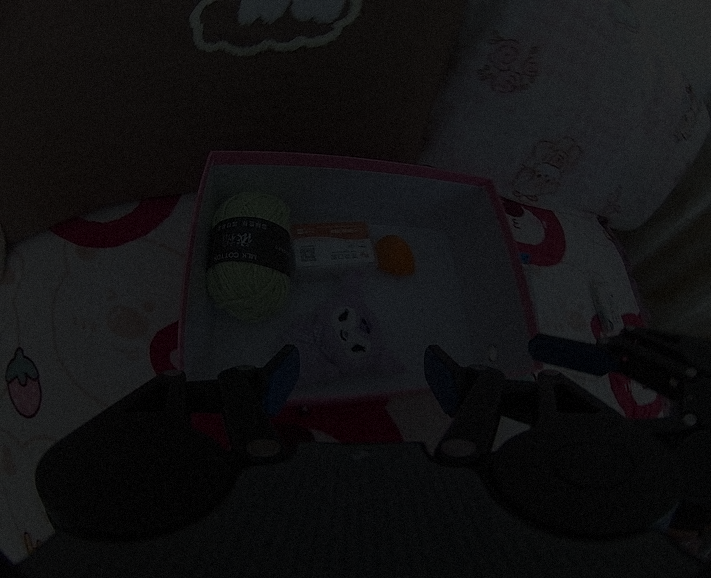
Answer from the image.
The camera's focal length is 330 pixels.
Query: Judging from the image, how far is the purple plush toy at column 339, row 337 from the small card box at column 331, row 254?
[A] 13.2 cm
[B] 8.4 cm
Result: B
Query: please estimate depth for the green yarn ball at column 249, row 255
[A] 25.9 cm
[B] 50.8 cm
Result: A
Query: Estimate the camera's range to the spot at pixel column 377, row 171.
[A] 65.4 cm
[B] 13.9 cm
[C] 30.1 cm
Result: C
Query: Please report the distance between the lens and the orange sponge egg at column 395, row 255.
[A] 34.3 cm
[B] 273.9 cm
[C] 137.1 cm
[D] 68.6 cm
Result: A
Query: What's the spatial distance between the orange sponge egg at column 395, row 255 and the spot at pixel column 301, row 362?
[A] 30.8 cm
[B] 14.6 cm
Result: B
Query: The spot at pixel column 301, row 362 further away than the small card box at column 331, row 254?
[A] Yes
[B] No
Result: B
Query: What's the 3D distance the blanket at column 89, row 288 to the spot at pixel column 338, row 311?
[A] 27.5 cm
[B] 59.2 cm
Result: A
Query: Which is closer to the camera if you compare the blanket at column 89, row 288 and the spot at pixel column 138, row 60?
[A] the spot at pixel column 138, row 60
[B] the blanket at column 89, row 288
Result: A
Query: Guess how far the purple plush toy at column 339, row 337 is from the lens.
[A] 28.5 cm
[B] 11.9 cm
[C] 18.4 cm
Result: A
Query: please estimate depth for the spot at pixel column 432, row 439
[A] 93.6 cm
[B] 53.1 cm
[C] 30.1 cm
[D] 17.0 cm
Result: C
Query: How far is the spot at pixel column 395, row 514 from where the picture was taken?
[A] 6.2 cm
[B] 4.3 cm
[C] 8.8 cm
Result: B
